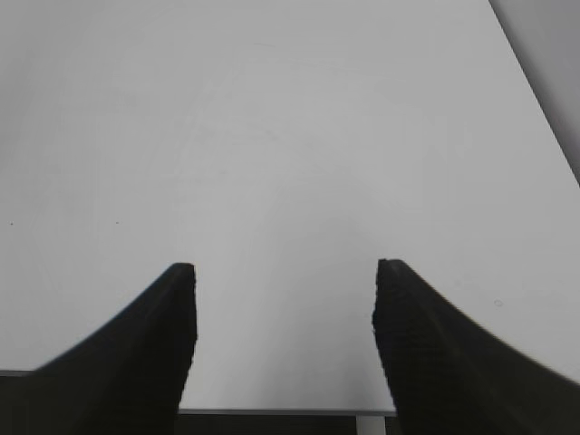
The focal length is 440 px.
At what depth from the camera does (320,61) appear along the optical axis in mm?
567

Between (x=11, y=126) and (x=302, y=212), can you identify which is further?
(x=11, y=126)

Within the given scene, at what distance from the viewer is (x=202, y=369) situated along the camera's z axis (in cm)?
34.3

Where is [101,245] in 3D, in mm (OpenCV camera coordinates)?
(-172, 40, 403)

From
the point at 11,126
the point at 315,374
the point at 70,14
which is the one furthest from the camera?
the point at 70,14

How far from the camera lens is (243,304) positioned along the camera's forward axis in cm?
37.4

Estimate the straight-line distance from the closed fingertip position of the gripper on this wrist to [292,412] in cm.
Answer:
24.7

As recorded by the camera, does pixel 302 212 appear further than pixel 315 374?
Yes

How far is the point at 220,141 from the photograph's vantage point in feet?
1.58

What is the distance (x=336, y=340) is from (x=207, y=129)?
26.7 cm

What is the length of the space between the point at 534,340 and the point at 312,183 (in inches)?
9.28

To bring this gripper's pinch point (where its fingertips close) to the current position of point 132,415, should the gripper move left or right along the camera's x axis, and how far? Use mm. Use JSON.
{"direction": "left", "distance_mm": 25}

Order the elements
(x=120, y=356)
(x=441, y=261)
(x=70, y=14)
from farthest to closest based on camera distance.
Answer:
(x=70, y=14), (x=441, y=261), (x=120, y=356)

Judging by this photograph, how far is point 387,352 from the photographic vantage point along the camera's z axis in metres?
0.11

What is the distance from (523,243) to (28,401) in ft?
1.42

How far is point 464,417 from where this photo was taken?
6.8 centimetres

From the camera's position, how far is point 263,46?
0.58 m

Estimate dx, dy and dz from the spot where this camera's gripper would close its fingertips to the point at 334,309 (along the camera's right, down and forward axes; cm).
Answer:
(3.7, 6.6, 25.2)

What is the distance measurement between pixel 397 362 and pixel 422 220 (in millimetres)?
340

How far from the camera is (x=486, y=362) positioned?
0.07 m

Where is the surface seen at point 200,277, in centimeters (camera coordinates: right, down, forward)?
(-7.9, 6.7, 38.7)

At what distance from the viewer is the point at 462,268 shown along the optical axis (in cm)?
39.9

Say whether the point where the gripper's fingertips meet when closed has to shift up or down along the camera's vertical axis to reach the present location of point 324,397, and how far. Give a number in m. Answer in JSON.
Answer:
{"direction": "down", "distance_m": 0.121}

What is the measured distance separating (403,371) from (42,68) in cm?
58.5

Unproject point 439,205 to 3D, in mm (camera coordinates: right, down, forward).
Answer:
(146, 4, 439)

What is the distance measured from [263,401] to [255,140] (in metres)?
0.26

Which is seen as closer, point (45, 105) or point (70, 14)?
point (45, 105)
